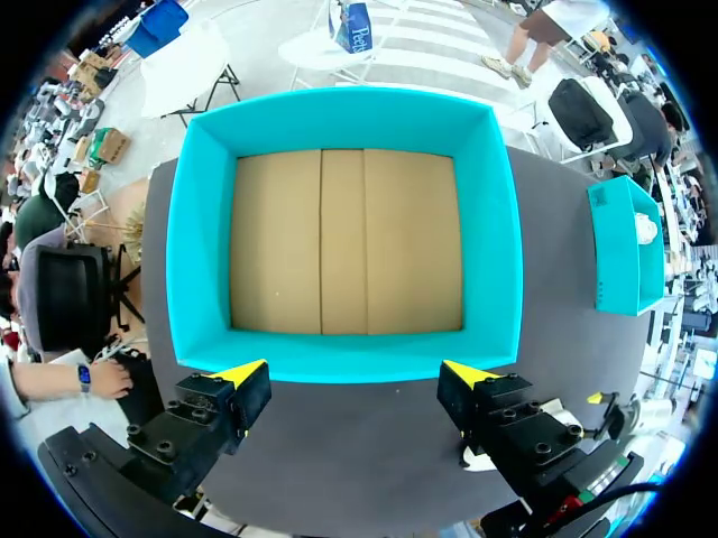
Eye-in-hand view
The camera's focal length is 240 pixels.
> need distance the surface at (180,424) to the surface at (227,295)
Report lengths in cm.
That's roughly 31.2 cm.
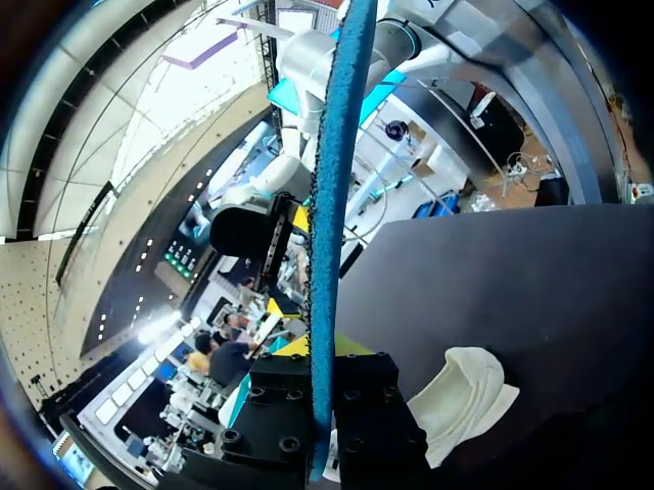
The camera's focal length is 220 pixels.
> need distance the surface at (165,180) to the surface at (244,160)
Report lengths in cm.
That's roughly 244.4 cm.
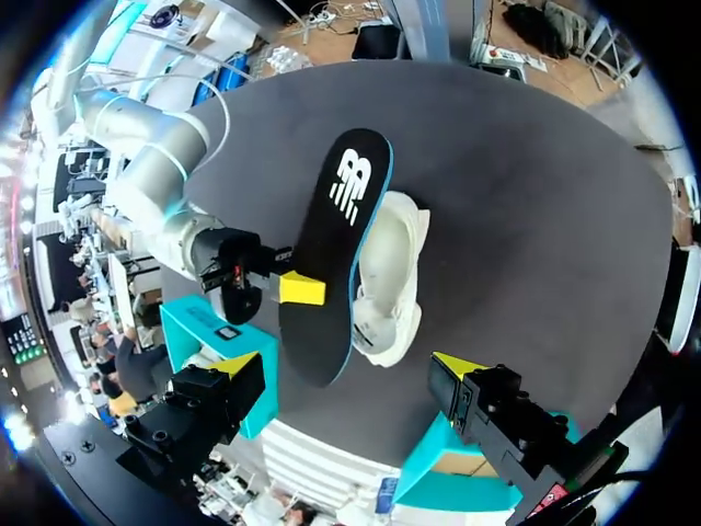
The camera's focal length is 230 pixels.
> need distance the surface at (395,265) to the surface at (456,207)
Report lengths in cm.
That's roughly 14.7 cm.
